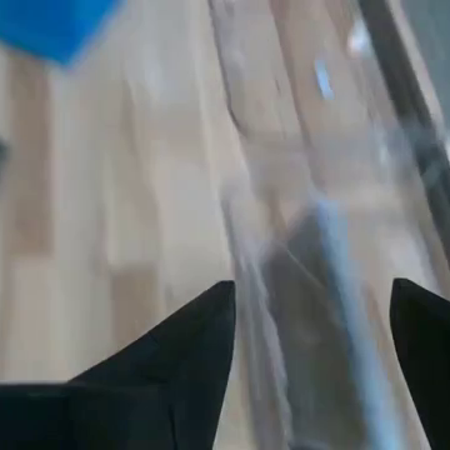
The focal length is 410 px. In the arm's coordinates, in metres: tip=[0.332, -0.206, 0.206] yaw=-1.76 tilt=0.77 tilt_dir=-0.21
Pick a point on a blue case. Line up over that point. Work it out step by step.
Blue case: at (46, 26)
Spot straight below the gripper: (280, 363)
Offset right in the image ≈ -0.232 m
Offset up in the image ≈ 0.312 m
Image right, in the arm's axes = (cos(yaw), sin(yaw)) = (cos(-1.76), sin(-1.76)) = (-0.188, -0.982)
Image up, in the arm's axes = (-sin(yaw), cos(yaw)) = (0.982, -0.188)
Move = offset right × image right + offset up × image up = -0.232 × (-0.188, -0.982) + 0.312 × (0.982, -0.188) = (0.350, 0.169) m
Goal = tip + move = (0.332, -0.206) + (0.350, 0.169) = (0.682, -0.037) m
Length of the move = √(0.350² + 0.169²) = 0.389 m
Lined up to begin with (within 0.02 m)? 0.389 ≥ 0.02, so no
